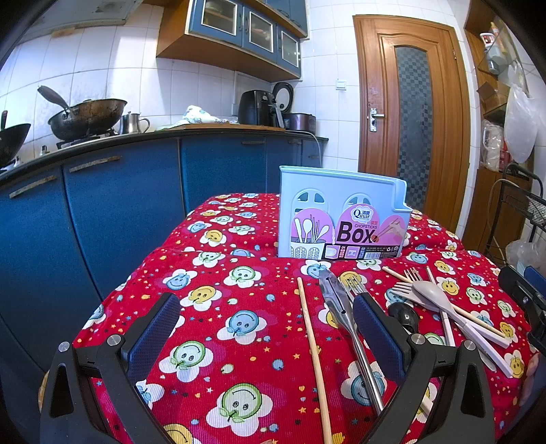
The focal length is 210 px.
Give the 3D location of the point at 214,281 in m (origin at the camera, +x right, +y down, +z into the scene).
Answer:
(-0.059, 0.052, 0.222)

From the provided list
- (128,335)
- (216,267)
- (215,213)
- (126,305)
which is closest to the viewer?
(128,335)

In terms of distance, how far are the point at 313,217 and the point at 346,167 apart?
145.8cm

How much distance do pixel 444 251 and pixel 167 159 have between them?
728 millimetres

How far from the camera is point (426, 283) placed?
0.562 ft

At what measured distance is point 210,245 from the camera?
30.3cm

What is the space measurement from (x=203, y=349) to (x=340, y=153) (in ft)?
5.378

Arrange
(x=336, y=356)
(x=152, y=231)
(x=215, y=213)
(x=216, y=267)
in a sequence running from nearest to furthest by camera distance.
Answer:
(x=336, y=356) < (x=216, y=267) < (x=215, y=213) < (x=152, y=231)

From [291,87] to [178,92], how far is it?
913 millimetres

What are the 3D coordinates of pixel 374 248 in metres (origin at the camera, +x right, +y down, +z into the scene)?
(0.144, 0.020, 0.259)

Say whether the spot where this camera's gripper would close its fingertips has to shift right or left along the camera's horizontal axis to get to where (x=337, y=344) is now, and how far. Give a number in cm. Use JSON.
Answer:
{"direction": "right", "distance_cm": 5.5}

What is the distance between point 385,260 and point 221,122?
2.302 feet

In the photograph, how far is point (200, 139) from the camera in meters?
0.644

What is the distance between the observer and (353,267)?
0.243 meters

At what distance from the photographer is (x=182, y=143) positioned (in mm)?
596

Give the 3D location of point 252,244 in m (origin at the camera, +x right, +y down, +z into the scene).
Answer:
(-0.024, 0.016, 0.321)

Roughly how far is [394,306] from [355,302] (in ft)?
0.337

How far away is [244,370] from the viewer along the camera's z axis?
12.6cm

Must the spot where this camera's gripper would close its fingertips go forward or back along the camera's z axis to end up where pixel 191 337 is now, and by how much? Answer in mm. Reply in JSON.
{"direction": "forward", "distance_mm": 20}

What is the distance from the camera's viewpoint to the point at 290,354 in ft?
0.456

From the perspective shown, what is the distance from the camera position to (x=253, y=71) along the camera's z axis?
1.227m

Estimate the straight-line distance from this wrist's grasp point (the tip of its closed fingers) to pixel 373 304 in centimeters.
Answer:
6.6

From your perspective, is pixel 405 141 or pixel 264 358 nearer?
pixel 264 358

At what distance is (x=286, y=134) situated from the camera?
3.436 feet

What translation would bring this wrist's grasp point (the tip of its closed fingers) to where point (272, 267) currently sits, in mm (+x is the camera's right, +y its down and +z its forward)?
(5, 5, 115)

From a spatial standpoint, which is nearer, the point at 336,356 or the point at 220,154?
the point at 336,356

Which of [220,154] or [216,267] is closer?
[216,267]
